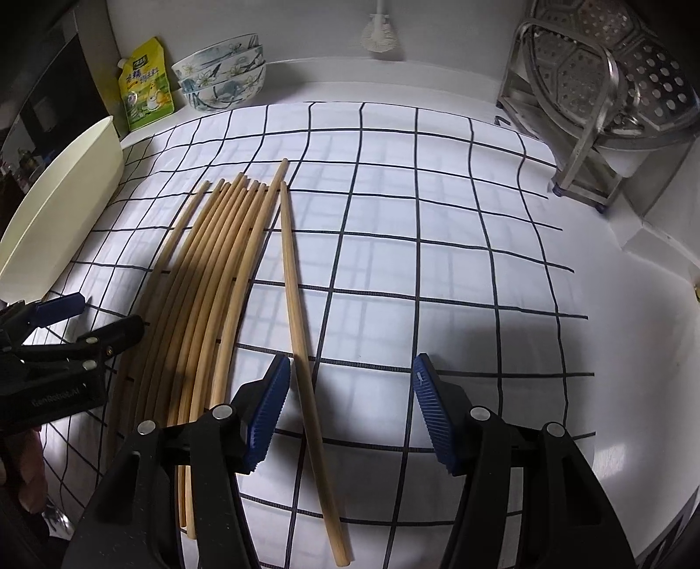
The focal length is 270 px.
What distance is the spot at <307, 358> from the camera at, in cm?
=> 13.0 cm
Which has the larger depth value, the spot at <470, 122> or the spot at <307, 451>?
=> the spot at <470, 122>
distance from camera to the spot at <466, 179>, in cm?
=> 19.0 cm
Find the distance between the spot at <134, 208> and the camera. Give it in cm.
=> 19.1 cm
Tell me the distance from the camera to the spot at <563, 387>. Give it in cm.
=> 11.4 cm
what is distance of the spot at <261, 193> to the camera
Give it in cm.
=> 18.3 cm
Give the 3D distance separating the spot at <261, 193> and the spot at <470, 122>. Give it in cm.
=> 18.2 cm
